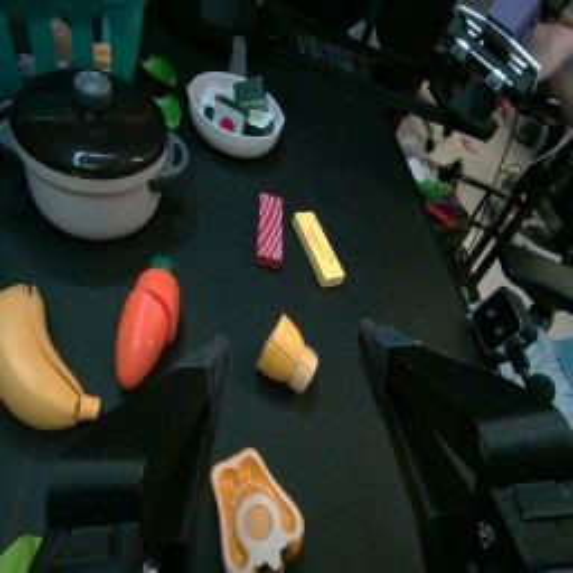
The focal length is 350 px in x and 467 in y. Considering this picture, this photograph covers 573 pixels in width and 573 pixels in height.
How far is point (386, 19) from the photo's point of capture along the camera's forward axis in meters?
1.087

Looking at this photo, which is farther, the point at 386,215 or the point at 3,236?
the point at 386,215

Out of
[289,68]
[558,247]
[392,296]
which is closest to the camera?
[392,296]

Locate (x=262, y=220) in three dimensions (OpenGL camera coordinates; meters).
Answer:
(-0.030, 0.063, -0.431)

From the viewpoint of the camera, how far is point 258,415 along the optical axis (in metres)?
0.312

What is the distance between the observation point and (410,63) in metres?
1.093

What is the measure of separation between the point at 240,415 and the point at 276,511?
90 millimetres

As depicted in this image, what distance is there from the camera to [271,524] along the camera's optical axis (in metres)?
0.222

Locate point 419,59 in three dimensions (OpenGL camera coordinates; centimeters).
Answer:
(43.2, 56.5, -114.0)

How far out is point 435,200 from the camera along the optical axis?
1.293 meters

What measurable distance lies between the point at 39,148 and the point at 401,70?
1074 mm

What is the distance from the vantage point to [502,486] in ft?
0.234

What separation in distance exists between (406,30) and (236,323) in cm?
106.8

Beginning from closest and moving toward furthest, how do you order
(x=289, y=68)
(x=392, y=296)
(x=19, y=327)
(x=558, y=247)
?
(x=19, y=327)
(x=392, y=296)
(x=289, y=68)
(x=558, y=247)

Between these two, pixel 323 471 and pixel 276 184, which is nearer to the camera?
pixel 323 471

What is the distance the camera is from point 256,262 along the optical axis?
1.335 ft

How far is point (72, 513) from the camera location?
0.069 m

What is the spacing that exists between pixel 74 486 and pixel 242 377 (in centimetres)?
25.9

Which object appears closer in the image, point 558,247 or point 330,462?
point 330,462

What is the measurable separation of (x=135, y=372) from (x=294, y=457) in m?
0.141

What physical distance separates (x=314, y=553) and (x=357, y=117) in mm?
613

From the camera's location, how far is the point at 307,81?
72.8 cm

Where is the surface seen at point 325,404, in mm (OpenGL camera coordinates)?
(37, -83, -339)
